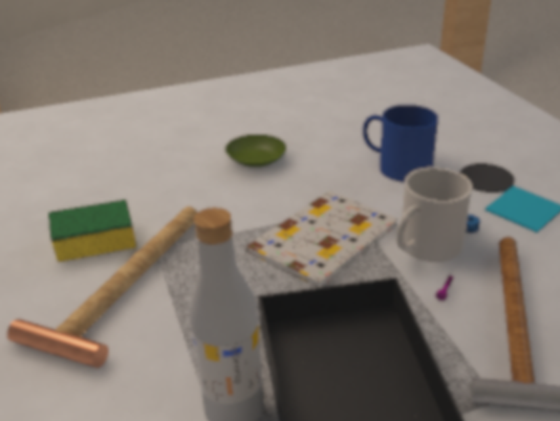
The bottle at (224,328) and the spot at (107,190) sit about 52.7 cm from each other.
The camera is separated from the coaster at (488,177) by 105.8 cm.
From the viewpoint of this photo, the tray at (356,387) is 70.2 cm away.
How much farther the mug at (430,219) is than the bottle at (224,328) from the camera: 25.6 cm.
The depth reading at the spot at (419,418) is 66.2 cm.
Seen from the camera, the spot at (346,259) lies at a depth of 87.7 cm.
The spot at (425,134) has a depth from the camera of 101.5 cm.
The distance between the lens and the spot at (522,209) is 97.3 cm.
